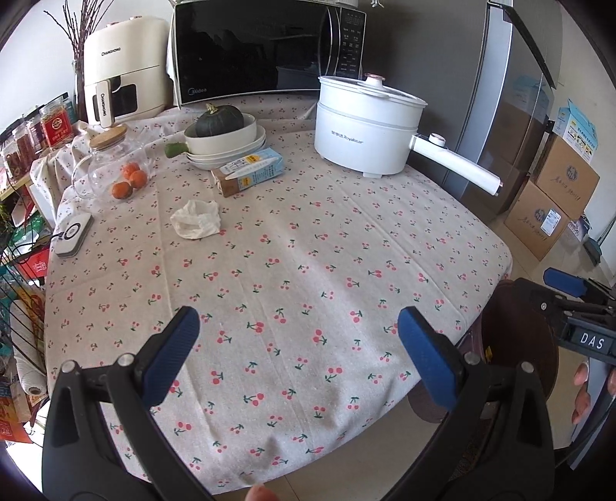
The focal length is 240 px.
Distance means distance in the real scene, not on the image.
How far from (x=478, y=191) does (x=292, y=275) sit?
626 millimetres

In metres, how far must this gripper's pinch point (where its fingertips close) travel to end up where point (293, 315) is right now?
0.117

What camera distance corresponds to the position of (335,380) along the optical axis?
19.2 cm

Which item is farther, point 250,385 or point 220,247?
point 220,247

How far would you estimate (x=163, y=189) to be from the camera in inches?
14.99

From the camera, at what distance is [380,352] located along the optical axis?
0.665 ft

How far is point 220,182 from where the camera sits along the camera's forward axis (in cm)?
34.8

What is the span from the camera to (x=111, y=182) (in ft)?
1.288

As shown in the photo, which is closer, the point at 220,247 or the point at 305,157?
the point at 220,247

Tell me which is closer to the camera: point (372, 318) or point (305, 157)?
point (372, 318)

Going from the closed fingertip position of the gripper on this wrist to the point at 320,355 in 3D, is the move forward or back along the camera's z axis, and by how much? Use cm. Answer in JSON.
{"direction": "forward", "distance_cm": 8.0}

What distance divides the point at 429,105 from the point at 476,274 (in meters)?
0.487

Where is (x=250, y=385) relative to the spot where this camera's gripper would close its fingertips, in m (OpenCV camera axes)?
(-0.043, 0.095, 0.053)

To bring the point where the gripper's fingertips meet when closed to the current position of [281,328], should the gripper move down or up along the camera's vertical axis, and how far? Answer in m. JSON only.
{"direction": "down", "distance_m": 0.052}

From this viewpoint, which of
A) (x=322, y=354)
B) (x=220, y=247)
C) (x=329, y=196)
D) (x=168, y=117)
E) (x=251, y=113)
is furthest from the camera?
(x=251, y=113)

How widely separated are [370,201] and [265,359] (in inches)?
11.87

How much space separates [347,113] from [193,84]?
0.319m

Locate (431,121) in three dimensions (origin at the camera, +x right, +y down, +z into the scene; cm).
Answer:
(36.8, -33.3, 51.8)

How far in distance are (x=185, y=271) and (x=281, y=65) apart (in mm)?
476

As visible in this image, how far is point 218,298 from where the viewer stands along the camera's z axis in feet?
0.807

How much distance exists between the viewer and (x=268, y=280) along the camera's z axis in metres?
0.268

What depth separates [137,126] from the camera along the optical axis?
409 millimetres

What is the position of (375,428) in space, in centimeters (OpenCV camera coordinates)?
(16.8, 40.3, 37.4)

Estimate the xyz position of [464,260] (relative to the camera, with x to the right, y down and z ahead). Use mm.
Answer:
(257, 28, 300)

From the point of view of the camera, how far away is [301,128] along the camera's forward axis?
0.583 meters

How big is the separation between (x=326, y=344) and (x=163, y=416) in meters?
0.178

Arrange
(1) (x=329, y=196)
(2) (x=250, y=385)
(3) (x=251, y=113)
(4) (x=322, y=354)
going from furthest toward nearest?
(3) (x=251, y=113) > (1) (x=329, y=196) > (4) (x=322, y=354) > (2) (x=250, y=385)
